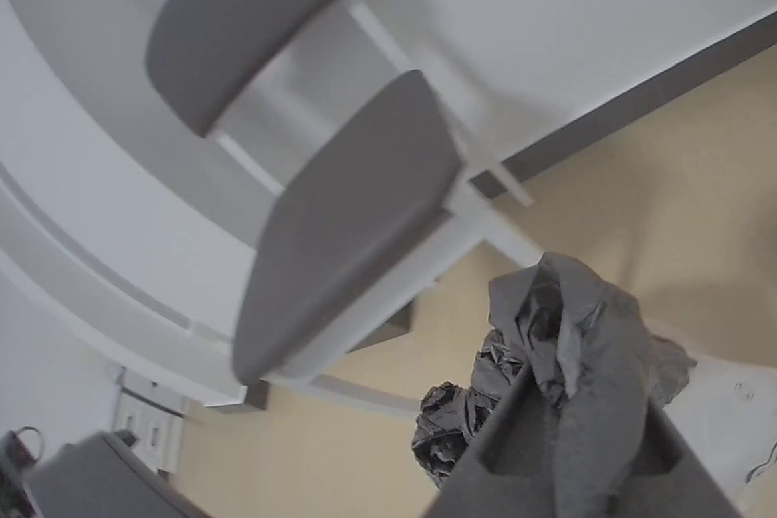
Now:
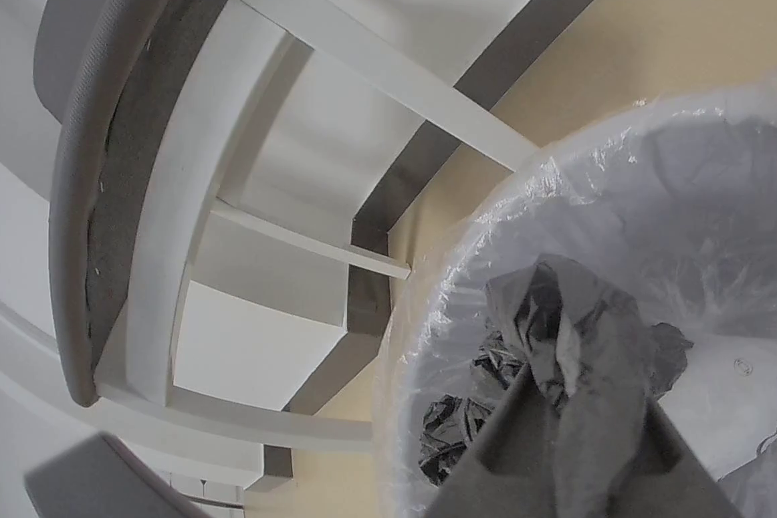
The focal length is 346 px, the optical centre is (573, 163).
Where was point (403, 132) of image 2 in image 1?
hidden
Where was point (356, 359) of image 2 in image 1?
[372, 338]
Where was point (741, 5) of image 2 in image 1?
[733, 190]
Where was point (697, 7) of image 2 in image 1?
[703, 175]
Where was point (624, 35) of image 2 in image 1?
[646, 171]
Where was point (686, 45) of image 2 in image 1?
[685, 205]
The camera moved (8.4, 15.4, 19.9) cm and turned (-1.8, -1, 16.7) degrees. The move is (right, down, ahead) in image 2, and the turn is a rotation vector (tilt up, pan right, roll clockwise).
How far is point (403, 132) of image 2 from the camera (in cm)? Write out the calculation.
Same point in image 1: hidden, so can't triangulate
Depth by eye ≈ 65.6 cm
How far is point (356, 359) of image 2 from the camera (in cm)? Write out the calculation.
Same point in image 1: (372, 338)
Lens distortion: too large to triangulate
Depth by eye ≈ 56.6 cm
